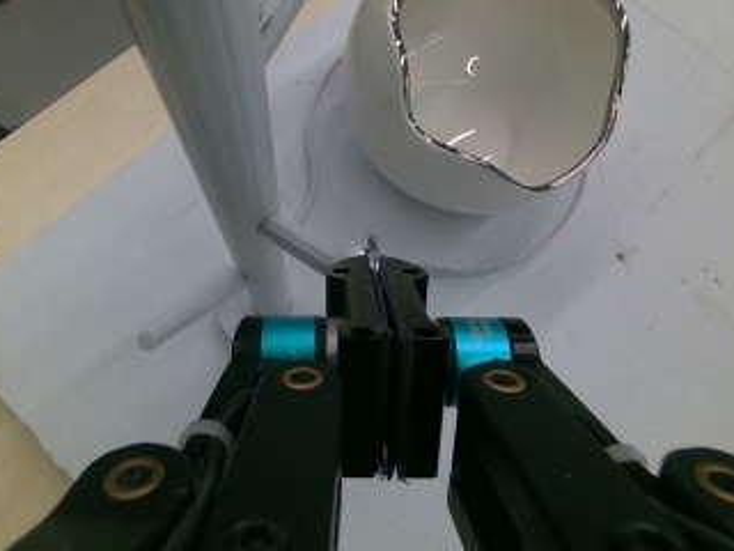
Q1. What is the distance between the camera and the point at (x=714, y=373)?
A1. 29.5 cm

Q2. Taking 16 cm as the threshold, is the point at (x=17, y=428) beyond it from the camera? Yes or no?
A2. Yes

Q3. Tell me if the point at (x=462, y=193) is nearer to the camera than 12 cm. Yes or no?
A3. No

